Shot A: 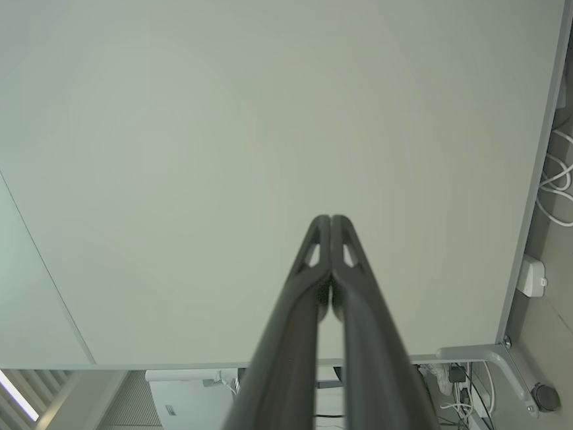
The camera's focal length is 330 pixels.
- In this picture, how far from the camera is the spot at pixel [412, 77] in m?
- about 0.557 m
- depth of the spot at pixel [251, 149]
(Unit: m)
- about 0.661 m
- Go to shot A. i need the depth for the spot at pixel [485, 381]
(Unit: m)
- about 1.077 m
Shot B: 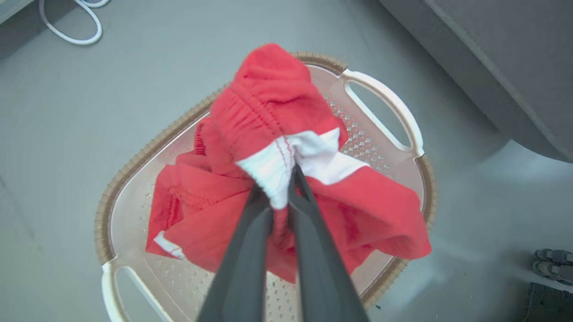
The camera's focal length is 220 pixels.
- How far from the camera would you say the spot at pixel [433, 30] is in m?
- about 0.306 m
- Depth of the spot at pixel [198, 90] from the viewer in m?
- about 0.369 m
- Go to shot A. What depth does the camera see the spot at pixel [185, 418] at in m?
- about 1.124 m
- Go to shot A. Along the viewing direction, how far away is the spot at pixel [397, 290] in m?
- about 0.775 m
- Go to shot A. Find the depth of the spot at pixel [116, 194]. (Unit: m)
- about 0.740 m
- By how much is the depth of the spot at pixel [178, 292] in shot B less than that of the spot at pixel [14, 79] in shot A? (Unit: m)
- 0.426 m
